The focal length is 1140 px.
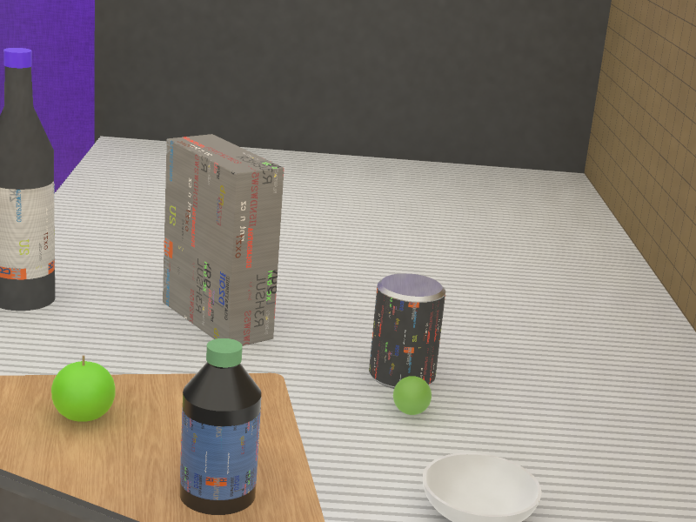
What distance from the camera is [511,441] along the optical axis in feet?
3.767

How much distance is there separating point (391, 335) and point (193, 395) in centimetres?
31.1

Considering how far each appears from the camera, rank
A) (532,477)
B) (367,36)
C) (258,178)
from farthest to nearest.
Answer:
(367,36) → (258,178) → (532,477)

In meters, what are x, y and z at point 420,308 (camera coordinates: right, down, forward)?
(0.076, 0.050, 1.198)

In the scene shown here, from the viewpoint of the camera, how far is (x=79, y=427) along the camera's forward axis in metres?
1.105

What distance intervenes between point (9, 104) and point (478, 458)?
65.8 centimetres

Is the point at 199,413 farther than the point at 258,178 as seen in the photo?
No

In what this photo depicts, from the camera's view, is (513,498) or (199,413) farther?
(513,498)

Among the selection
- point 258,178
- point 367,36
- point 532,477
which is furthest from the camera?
point 367,36

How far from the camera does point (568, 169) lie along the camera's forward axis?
2128 mm

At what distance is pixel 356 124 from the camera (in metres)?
2.097

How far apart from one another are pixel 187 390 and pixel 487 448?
32.8 centimetres

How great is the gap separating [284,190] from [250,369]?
66.7 centimetres

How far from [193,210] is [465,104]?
898 mm

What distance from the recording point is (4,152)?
1283 mm

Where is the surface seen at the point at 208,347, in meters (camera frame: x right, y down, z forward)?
(-0.117, 0.073, 0.958)

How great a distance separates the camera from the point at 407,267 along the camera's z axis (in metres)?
1.589

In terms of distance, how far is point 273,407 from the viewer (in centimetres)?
117.4

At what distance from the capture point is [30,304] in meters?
1.350

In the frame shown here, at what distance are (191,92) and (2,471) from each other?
1183mm

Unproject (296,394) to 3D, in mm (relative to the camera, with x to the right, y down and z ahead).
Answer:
(-55, 141, 1206)

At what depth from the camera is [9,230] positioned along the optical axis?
1.313m
